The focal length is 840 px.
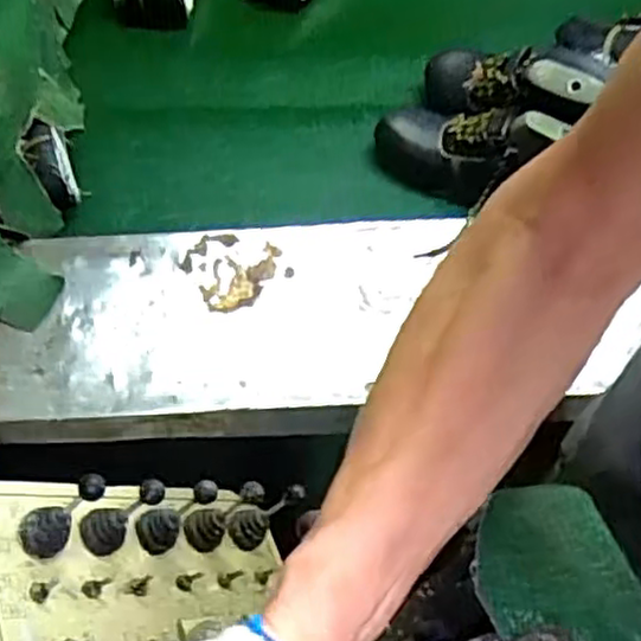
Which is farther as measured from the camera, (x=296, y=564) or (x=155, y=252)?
(x=155, y=252)

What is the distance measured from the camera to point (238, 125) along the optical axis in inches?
44.27

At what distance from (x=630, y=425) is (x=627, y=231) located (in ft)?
0.979

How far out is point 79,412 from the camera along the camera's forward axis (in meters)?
0.804

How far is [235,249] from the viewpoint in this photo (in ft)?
3.030

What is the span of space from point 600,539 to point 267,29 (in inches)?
38.44

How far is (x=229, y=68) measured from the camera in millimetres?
1210

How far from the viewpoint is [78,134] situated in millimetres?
1024

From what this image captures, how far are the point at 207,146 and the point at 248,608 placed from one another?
0.591 metres

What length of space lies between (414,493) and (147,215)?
726mm

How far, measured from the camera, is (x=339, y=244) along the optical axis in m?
0.947

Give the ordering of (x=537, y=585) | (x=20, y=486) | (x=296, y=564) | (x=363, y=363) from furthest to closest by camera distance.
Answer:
(x=363, y=363)
(x=20, y=486)
(x=537, y=585)
(x=296, y=564)

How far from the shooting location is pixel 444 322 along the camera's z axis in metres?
0.400

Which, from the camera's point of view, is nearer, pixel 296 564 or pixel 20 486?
pixel 296 564

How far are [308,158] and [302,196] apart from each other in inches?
2.17

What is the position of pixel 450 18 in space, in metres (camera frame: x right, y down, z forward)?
(0.219, -0.519, 1.527)

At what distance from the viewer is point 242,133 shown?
111.3 centimetres

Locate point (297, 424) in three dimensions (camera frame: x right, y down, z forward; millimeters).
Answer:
(-25, 107, 853)

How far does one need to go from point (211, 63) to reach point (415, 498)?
96.6cm

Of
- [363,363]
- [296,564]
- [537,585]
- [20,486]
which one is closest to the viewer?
[296,564]

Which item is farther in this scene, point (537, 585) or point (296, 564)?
point (537, 585)

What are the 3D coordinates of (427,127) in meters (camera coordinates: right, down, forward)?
(0.129, -0.238, 1.085)

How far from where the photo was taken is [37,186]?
3.066 feet
